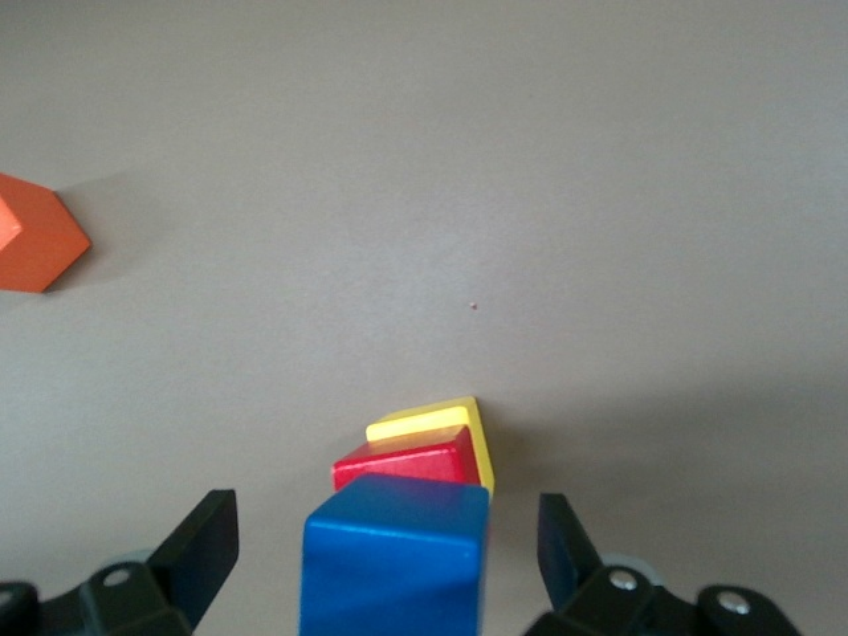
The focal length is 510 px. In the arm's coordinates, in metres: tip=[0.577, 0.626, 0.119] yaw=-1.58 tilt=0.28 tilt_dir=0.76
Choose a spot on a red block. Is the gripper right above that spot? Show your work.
Red block: pixel (440, 453)
Going straight down, the gripper lands at: (393, 506)
Error right in the image: about 0.010 m
Error up in the image: about 0.012 m
Image right, in the arm's axes = (cos(yaw), sin(yaw)) = (cos(-1.58), sin(-1.58)) = (-0.009, -1.000)
Image up, in the arm's axes = (-sin(yaw), cos(yaw)) = (1.000, -0.009)
Move = error right * image right + error up * image up = 0.010 * (-0.009, -1.000) + 0.012 * (1.000, -0.009) = (0.012, -0.010) m
Target = tip + move = (0.577, 0.626) + (0.012, -0.010) = (0.589, 0.616) m
Distance to move = sqrt(0.012^2 + (-0.010)^2) = 0.016 m
Lined up (within 0.02 m)? 0.016 < 0.02, so yes
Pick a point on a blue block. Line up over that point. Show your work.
Blue block: pixel (392, 543)
Going straight down, the gripper lands at: (393, 506)
Error right in the image: about 0.007 m
Error up in the image: about -0.002 m
Image right, in the arm's axes = (cos(yaw), sin(yaw)) = (cos(-1.58), sin(-1.58)) = (-0.009, -1.000)
Image up, in the arm's axes = (-sin(yaw), cos(yaw)) = (1.000, -0.009)
Move = error right * image right + error up * image up = 0.007 * (-0.009, -1.000) + (-0.002) * (1.000, -0.009) = (-0.002, -0.007) m
Target = tip + move = (0.577, 0.626) + (-0.002, -0.007) = (0.575, 0.619) m
Distance to move = sqrt((-0.002)^2 + (-0.007)^2) = 0.007 m
Lined up before moving (within 0.02 m)? 0.007 < 0.02, so yes
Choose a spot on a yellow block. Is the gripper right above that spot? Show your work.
Yellow block: pixel (457, 411)
Going straight down, the gripper lands at: (393, 506)
Error right in the image: about 0.009 m
Error up in the image: about 0.023 m
Image right, in the arm's axes = (cos(yaw), sin(yaw)) = (cos(-1.58), sin(-1.58)) = (-0.009, -1.000)
Image up, in the arm's axes = (-sin(yaw), cos(yaw)) = (1.000, -0.009)
Move = error right * image right + error up * image up = 0.009 * (-0.009, -1.000) + 0.023 * (1.000, -0.009) = (0.023, -0.009) m
Target = tip + move = (0.577, 0.626) + (0.023, -0.009) = (0.600, 0.617) m
Distance to move = sqrt(0.023^2 + (-0.009)^2) = 0.025 m
Lined up (within 0.02 m)? 0.025 >= 0.02, so no
